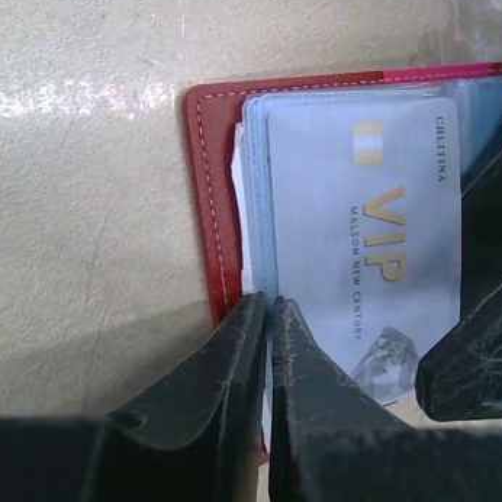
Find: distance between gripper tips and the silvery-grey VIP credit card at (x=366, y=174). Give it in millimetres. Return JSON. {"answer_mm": 44}
